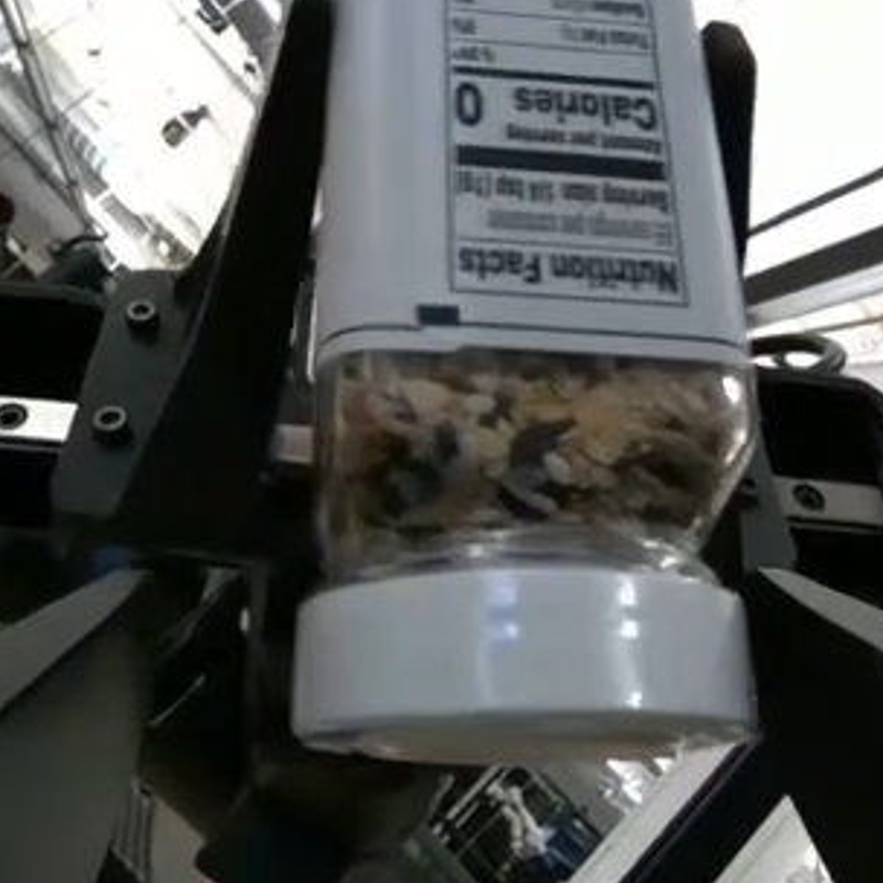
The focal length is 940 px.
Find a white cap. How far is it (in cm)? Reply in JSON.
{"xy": [509, 663], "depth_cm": 7.9}
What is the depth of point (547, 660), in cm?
7.9
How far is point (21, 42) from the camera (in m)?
4.47
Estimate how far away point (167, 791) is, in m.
0.27
